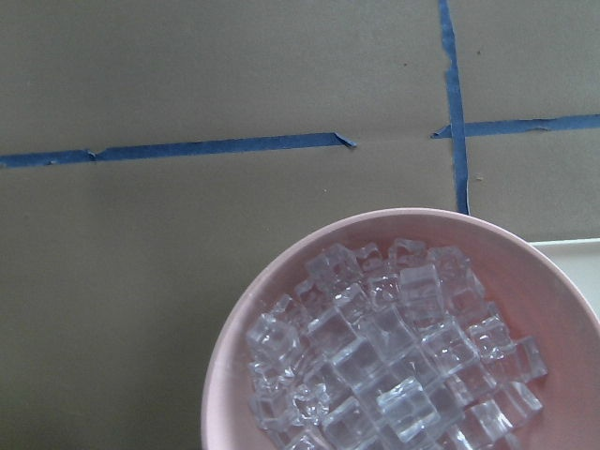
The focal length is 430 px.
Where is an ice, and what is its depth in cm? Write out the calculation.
Position in the image: (451, 351)
Endpoints: (435, 328), (462, 366)
Size in the image = √((462 - 435)² + (366 - 328)²) = 47 px
True size ≈ 2.6 cm
Distance from the camera = focal length × true size / size in the image = 430 × 2.6 / 47 = 23.8 cm
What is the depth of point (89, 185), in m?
0.321
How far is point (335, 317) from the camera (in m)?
0.252
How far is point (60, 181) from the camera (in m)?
0.321
